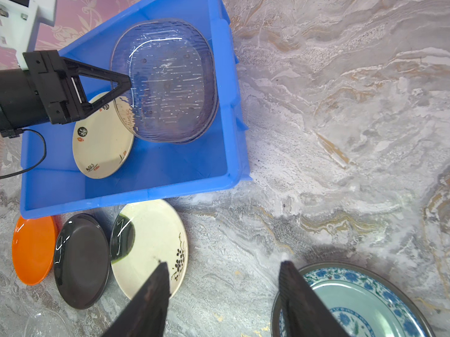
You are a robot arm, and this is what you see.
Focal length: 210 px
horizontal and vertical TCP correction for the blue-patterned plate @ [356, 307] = right 0.14 m, then down 0.15 m
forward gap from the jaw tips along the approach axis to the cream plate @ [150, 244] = 0.18 m
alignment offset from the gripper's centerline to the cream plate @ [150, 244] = left 0.12 m, then down 0.18 m
